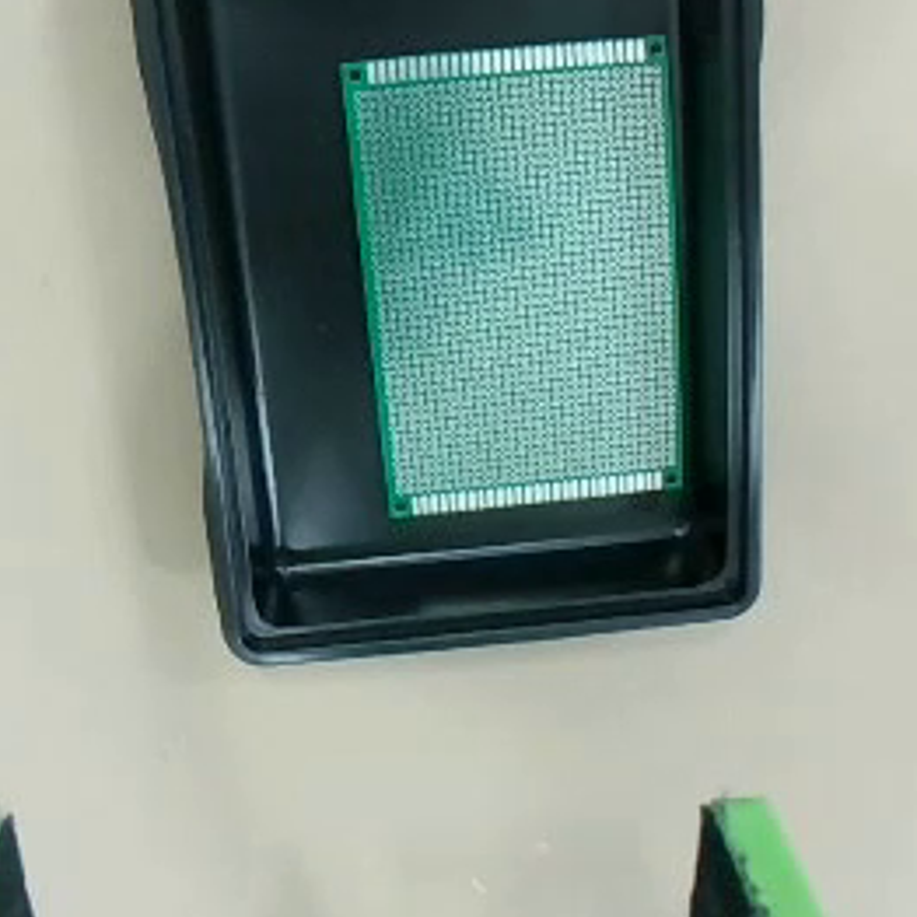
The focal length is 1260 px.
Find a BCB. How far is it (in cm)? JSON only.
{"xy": [519, 278], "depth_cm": 31.3}
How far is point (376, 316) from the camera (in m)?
0.316
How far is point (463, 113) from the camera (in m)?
0.297
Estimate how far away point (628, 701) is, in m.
0.361
